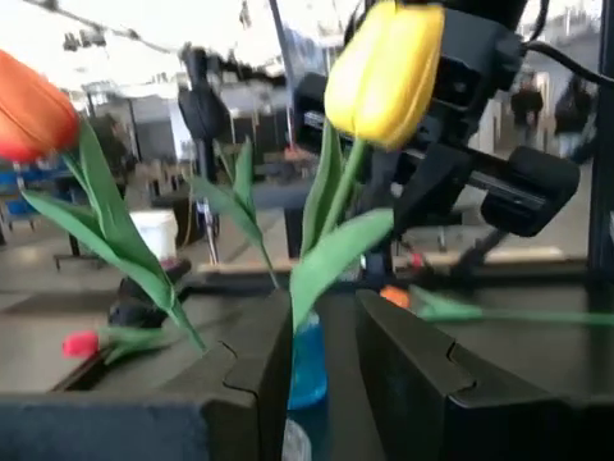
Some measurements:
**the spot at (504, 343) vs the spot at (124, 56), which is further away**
the spot at (124, 56)

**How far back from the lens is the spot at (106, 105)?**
477.0 cm

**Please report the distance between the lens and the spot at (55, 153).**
17.1 cm

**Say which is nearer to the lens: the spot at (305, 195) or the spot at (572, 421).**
the spot at (572, 421)

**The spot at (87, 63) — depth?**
462.7 cm

